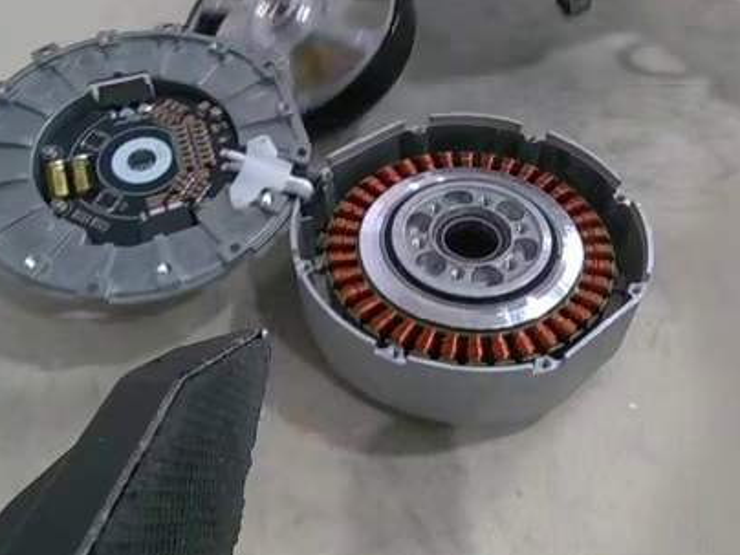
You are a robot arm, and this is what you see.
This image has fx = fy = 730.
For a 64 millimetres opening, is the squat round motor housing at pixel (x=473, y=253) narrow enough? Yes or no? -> no
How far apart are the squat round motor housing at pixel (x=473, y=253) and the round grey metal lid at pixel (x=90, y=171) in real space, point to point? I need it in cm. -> About 10.4 centimetres.
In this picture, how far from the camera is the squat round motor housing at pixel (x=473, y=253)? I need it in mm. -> Maybe 198 millimetres.
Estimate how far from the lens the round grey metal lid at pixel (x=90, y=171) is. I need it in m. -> It's roughly 0.190 metres from the lens.
